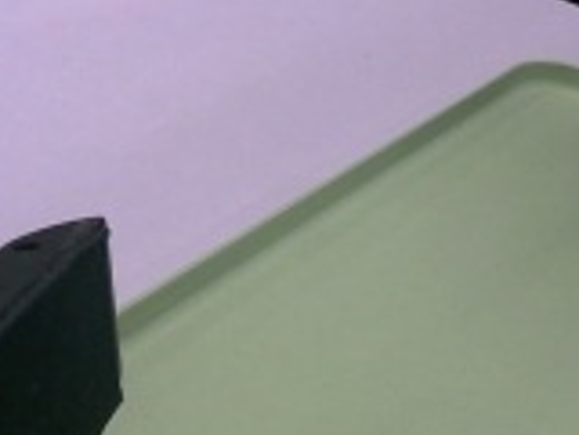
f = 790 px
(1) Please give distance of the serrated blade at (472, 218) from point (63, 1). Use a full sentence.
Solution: This image doesn't seem to have a serrated blade in it.
